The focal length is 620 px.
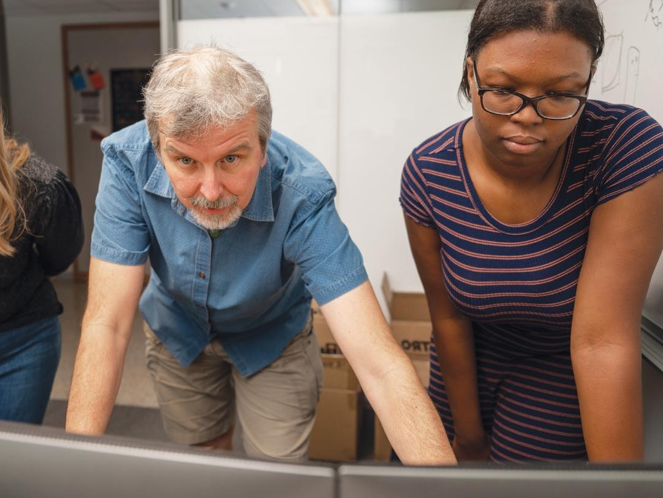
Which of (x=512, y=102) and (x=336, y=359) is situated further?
(x=336, y=359)

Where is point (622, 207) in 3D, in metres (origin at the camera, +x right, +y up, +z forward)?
(0.41, 0.06, 0.91)

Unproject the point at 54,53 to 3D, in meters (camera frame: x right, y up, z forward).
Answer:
(-2.17, 1.53, 4.73)

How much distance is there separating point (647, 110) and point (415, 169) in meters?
0.59

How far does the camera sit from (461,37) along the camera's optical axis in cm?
242

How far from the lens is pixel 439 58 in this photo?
2456mm

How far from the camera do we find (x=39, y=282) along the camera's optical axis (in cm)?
135

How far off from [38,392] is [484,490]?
47.1 inches

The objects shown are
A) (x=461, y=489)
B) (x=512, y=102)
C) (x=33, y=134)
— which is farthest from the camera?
(x=33, y=134)

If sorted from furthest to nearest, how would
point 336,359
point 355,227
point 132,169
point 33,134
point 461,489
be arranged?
1. point 33,134
2. point 355,227
3. point 336,359
4. point 132,169
5. point 461,489

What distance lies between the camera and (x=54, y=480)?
1.49ft

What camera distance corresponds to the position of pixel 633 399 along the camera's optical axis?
3.17 ft

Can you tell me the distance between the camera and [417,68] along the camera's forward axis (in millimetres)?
2471

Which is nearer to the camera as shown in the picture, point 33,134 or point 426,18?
point 426,18

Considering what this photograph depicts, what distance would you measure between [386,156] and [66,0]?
315 cm

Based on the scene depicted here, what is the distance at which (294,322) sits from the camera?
139 centimetres

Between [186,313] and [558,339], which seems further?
[186,313]

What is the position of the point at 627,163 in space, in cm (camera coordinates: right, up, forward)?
(42, 12, 91)

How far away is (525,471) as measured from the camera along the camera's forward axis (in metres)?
0.43

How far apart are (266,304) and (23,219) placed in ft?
1.75

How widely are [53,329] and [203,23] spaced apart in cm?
162

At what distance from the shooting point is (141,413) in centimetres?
273

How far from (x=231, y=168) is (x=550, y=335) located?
24.8 inches
